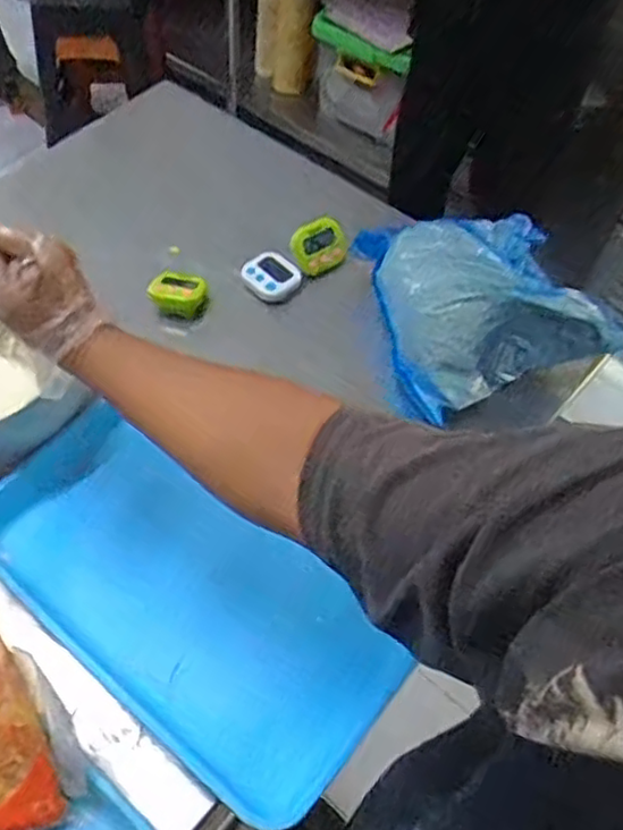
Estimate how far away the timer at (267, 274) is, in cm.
91.6
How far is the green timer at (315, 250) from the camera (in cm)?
92.3
